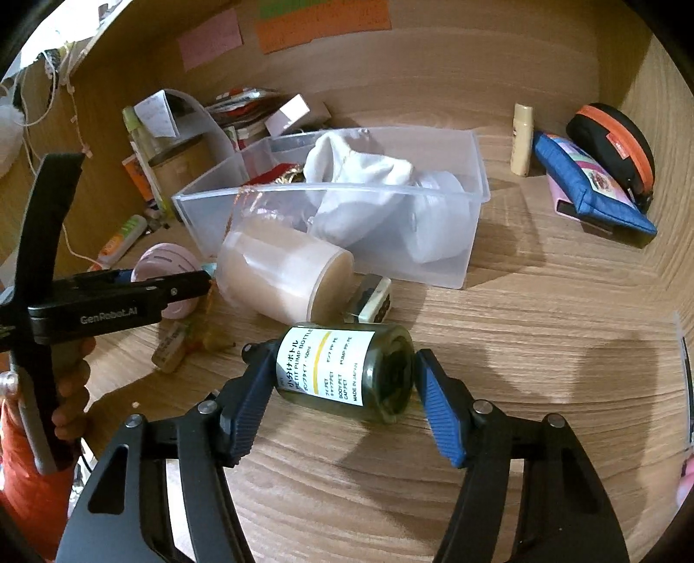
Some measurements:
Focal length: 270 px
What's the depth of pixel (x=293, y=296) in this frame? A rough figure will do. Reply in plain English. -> Pixel (x=293, y=296) lies at roughly 13cm from the camera.
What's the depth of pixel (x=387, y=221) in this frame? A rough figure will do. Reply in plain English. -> Pixel (x=387, y=221) lies at roughly 15cm from the camera.
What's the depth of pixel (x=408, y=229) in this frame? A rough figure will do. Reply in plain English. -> Pixel (x=408, y=229) lies at roughly 15cm from the camera.
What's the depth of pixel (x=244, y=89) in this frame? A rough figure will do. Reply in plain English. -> Pixel (x=244, y=89) lies at roughly 33cm from the camera.
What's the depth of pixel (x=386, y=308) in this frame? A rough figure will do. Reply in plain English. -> Pixel (x=386, y=308) lies at roughly 16cm from the camera.
